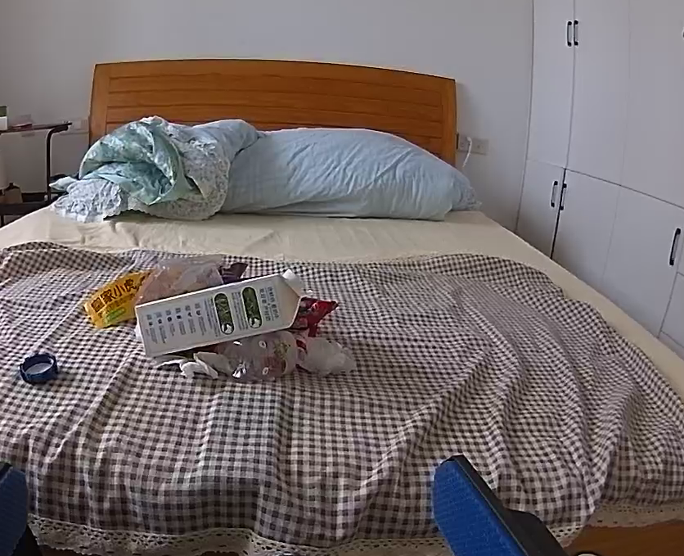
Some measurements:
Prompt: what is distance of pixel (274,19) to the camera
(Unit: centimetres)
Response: It's roughly 220.6 cm from the lens.

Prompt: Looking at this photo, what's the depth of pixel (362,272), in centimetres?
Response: 113.1 cm from the camera.

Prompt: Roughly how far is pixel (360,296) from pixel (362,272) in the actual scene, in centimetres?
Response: ~11.3 cm

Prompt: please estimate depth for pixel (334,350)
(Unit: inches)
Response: I'd say 28.1 in.

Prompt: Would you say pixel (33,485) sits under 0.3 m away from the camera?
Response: no

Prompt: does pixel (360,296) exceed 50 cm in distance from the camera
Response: yes

